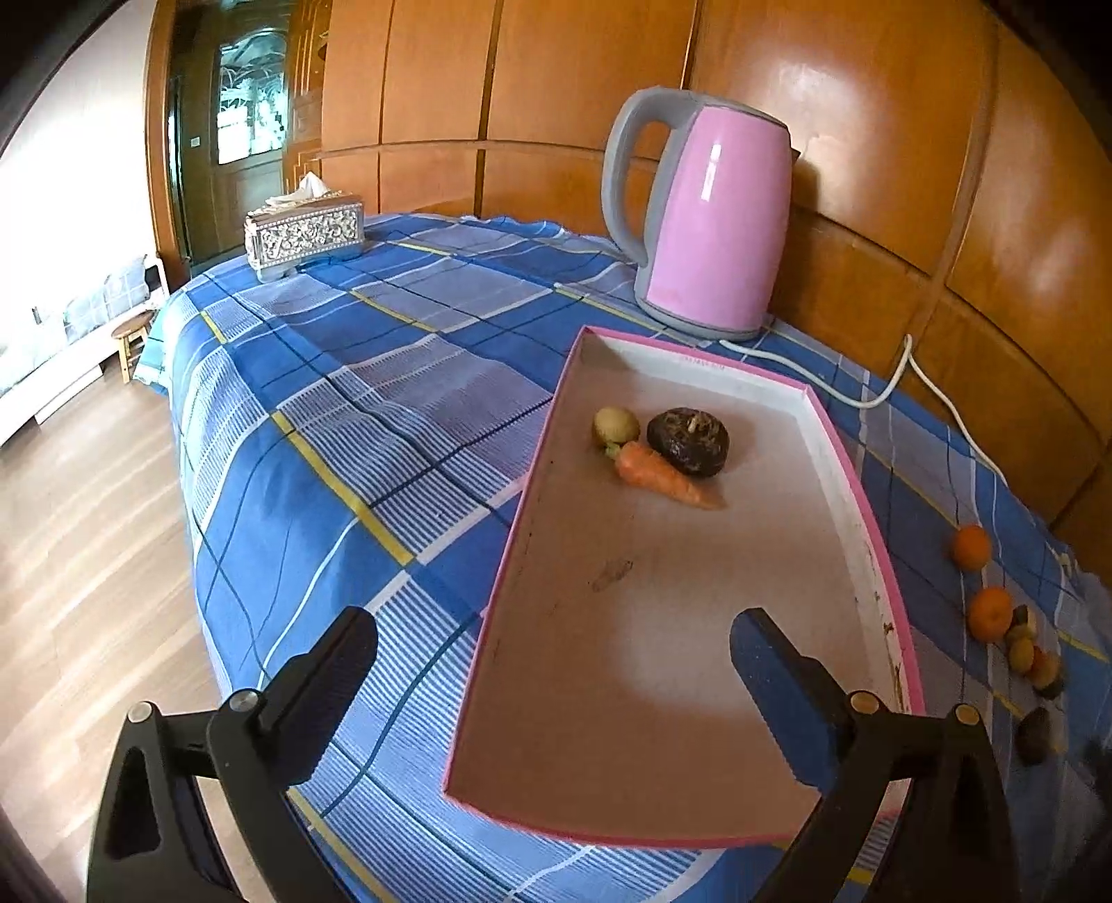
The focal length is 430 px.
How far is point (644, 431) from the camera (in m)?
0.255
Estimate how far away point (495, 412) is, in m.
0.256
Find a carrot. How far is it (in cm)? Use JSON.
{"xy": [639, 465], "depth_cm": 20.9}
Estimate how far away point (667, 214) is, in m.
0.320
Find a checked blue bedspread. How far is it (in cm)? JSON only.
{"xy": [361, 409], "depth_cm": 24.4}
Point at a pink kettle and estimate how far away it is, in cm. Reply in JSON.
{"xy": [716, 221], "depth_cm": 30.2}
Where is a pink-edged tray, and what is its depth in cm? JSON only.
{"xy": [611, 722], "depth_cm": 13.5}
